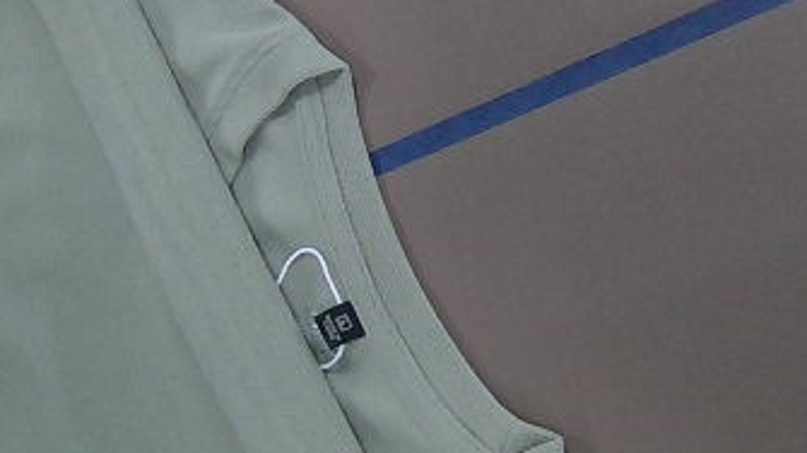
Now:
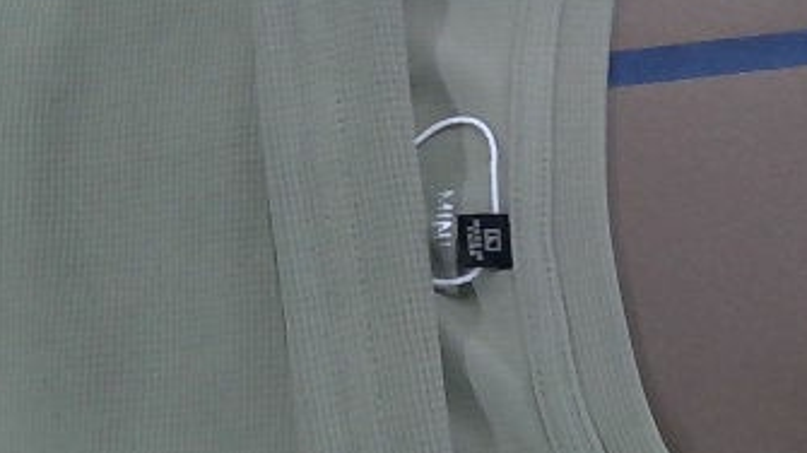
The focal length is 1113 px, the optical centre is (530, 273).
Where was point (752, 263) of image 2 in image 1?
[520, 266]
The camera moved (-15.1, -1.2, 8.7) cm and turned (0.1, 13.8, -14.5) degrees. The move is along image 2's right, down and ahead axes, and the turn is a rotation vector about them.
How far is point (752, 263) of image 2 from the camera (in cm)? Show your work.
Same point in image 1: (520, 266)
Lens distortion: small
Corrected for the turn = (520, 266) rotated by (-0.1, -13.8, 14.5) degrees = (251, 231)
Shift in x = 251 - 752 = -501 px
Pixels from centre = 251 - 530 = -279 px
Depth = (focal length · move right - pixels from centre · move ahead) / shift = (1113 · (-15.1) - (-279) · 8.7) / (-501) = (-16806.3 - (-2427.3)) / (-501) = -14379 / (-501) = 28.7 cm
